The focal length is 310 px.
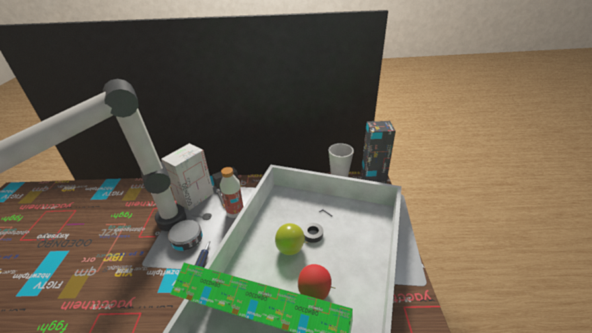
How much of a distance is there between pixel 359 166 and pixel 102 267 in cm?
102.5

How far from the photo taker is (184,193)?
910 mm

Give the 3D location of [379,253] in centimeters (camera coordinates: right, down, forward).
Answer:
(21.2, 22.1, 79.6)

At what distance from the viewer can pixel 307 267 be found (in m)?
0.686

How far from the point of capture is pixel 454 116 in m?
2.643

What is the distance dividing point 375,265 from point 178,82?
0.937 m

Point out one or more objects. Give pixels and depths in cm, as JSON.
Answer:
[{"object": "screwdriver", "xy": [203, 256], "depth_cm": 78.4}, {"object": "can", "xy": [185, 235], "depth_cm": 82.5}, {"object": "box", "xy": [378, 150], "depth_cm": 93.1}, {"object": "bottle", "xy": [231, 193], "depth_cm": 86.5}]

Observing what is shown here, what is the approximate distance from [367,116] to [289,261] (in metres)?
0.717

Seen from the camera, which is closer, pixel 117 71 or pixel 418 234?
pixel 117 71

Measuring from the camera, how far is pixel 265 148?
53.26 inches

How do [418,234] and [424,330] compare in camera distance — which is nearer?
[424,330]

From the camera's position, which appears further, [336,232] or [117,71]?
[117,71]

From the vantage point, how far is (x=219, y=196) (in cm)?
98.3

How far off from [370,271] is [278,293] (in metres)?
0.326

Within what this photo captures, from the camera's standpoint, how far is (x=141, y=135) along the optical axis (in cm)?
72.4

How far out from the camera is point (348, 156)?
971 mm

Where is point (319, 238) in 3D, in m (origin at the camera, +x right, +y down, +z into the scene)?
(0.062, 0.189, 0.827)

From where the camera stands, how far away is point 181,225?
85.4 cm
